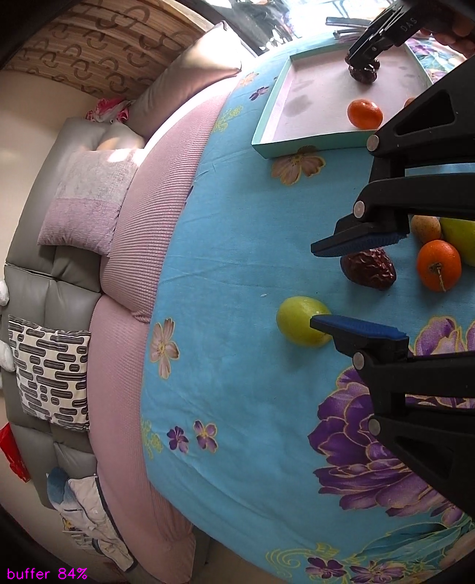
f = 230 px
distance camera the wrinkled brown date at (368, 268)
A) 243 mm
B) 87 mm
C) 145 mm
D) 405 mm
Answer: C
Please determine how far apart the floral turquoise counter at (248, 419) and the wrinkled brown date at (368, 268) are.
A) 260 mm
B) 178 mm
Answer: B
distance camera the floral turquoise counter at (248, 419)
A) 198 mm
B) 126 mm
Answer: A
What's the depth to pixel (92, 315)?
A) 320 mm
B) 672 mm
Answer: B
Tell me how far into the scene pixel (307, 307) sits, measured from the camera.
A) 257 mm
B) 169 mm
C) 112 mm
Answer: B
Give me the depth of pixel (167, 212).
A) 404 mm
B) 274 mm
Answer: A
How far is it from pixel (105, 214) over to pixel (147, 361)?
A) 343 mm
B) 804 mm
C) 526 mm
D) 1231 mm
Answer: C
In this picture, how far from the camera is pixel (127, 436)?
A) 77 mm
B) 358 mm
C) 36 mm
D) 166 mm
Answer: B
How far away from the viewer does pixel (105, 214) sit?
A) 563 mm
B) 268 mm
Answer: A
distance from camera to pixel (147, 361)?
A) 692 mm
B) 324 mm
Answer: B
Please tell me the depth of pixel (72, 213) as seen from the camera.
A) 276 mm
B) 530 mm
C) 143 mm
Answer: B
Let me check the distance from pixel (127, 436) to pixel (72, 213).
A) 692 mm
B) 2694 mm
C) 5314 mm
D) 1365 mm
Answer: A
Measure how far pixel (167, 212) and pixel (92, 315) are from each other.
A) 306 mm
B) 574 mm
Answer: B
